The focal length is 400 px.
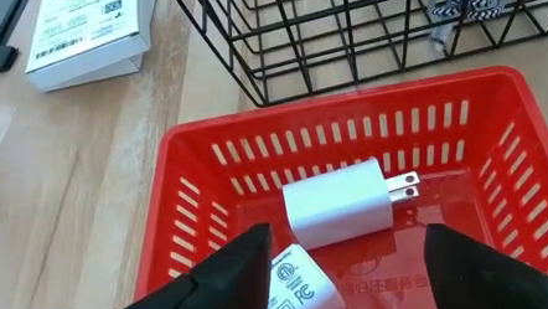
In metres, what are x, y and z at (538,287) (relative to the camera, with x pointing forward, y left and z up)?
(0.064, -0.046, -0.023)

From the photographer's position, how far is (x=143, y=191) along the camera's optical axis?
0.25 meters

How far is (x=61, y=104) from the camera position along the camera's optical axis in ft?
1.05

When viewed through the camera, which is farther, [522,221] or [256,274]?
[522,221]

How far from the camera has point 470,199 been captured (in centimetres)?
18.4

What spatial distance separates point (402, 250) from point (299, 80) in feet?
0.44

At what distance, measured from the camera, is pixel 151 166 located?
257mm

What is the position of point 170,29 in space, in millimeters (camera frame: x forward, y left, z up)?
(337, 83, 101)

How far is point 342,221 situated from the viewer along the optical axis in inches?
6.73

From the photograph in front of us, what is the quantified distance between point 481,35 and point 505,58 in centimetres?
2.4

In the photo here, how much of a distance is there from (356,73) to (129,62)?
166 mm

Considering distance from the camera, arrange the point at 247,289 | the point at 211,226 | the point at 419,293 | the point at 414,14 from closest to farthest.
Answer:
1. the point at 247,289
2. the point at 419,293
3. the point at 211,226
4. the point at 414,14

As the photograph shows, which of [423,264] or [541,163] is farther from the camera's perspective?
[423,264]

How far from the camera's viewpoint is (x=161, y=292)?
69 mm

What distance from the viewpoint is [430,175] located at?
0.641 feet

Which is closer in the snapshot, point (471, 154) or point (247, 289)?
point (247, 289)

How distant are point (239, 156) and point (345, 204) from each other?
0.185 feet

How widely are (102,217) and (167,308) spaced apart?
20.4cm

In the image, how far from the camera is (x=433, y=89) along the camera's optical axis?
160mm

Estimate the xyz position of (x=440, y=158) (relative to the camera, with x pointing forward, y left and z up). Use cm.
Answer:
(18.8, -8.1, -0.2)

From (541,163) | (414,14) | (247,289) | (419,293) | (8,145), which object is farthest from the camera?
(8,145)

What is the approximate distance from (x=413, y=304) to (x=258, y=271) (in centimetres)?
10.7

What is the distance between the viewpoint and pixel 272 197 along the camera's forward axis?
214 millimetres
